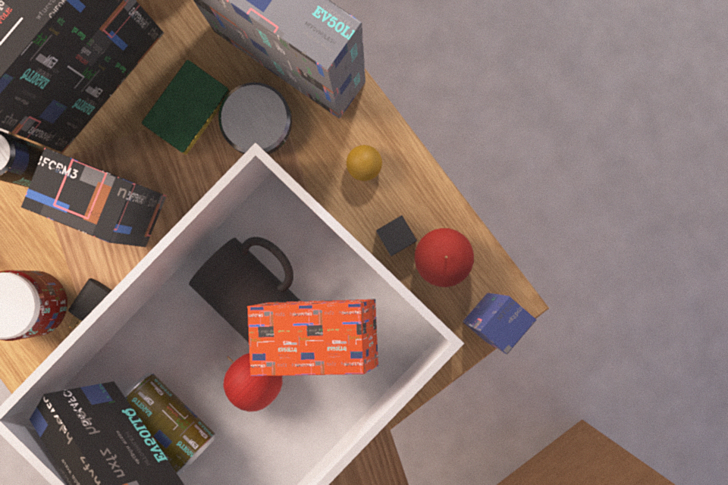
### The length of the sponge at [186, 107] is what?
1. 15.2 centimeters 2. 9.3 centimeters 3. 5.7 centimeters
2. 9.3 centimeters

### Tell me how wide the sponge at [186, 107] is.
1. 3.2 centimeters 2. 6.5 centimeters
2. 6.5 centimeters

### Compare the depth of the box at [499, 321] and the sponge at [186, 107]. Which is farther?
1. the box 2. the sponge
2. the sponge

